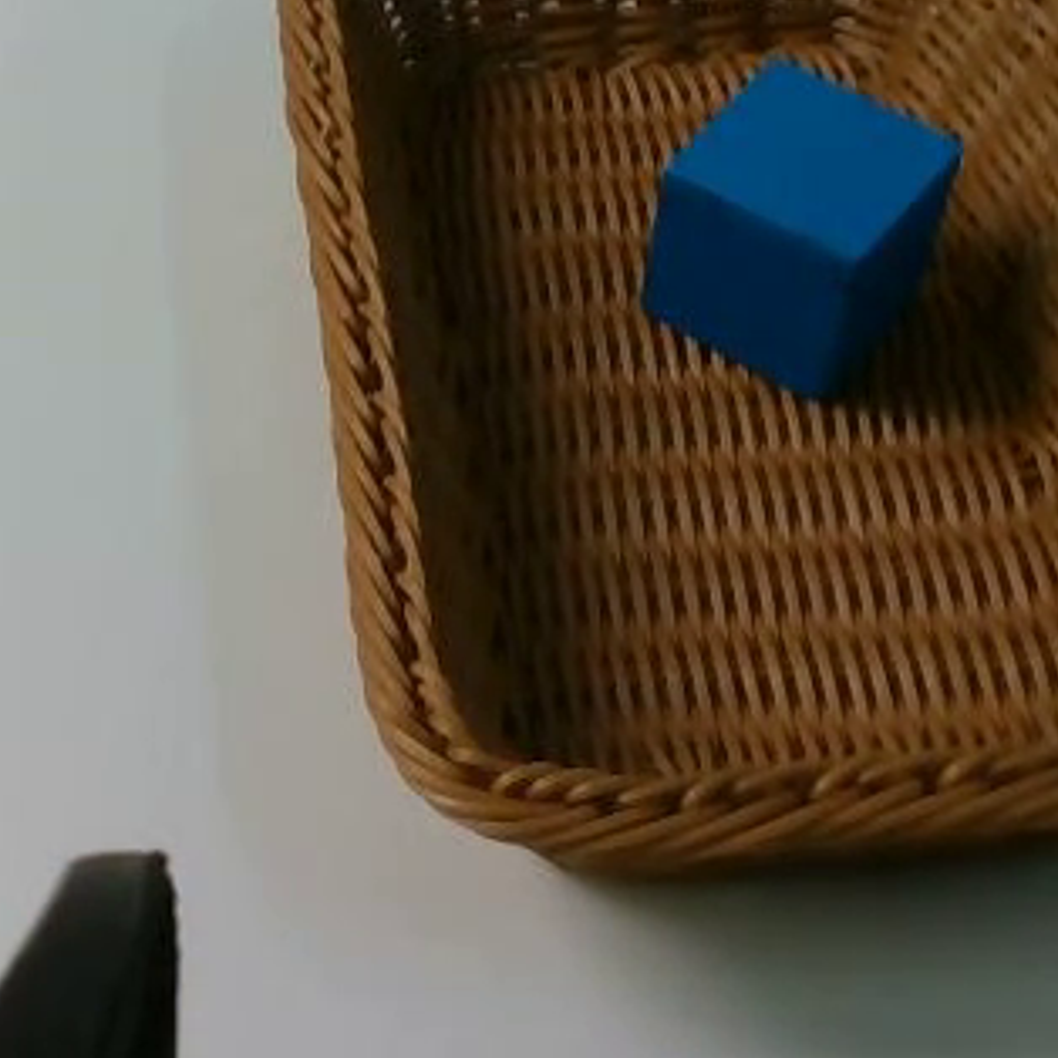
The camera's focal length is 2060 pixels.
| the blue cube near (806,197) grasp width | 0.07 m |
